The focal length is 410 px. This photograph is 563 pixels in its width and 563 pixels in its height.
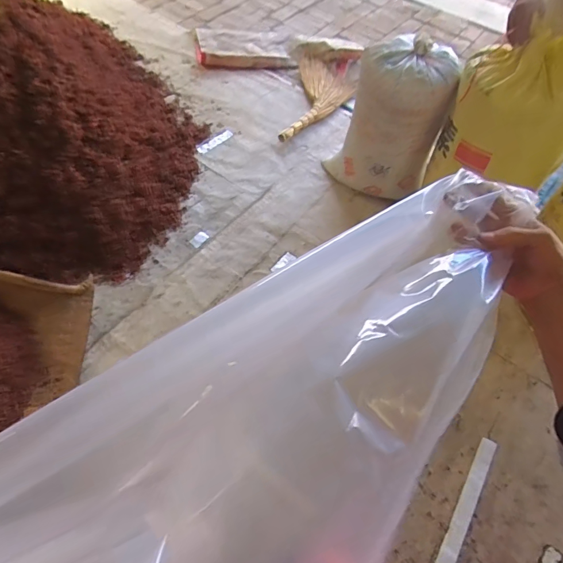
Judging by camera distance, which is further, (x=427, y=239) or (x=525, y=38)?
(x=525, y=38)

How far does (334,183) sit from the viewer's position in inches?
79.29

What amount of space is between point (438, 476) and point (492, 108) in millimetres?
1184

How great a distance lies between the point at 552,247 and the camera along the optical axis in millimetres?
397

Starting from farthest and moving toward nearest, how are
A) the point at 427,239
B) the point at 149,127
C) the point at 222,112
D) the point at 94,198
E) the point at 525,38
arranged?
the point at 222,112 → the point at 149,127 → the point at 94,198 → the point at 525,38 → the point at 427,239

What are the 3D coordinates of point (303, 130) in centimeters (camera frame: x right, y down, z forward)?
(11.0, -77.2, 211.0)

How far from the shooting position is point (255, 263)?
5.692 ft

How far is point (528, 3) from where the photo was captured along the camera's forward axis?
1.204 meters

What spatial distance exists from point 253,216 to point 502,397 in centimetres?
121.3

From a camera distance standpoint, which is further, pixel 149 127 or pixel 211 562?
pixel 149 127

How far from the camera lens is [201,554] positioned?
0.881 ft

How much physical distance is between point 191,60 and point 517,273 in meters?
2.475

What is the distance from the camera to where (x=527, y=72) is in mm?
1244

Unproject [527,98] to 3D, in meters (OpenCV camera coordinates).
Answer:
(0.758, -0.565, 1.278)

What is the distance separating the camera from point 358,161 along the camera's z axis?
1771mm

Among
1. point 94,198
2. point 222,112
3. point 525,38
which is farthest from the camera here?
point 222,112

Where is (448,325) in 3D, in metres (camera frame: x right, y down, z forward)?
(0.147, 0.039, 0.363)

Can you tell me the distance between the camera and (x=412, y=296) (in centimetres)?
37.8

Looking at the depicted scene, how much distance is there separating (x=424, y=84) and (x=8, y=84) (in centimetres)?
147.9

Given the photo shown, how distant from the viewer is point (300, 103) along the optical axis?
7.392ft

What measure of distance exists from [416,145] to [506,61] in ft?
1.373

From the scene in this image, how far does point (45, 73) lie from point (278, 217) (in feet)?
3.467

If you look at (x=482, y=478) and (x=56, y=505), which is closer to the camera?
(x=56, y=505)
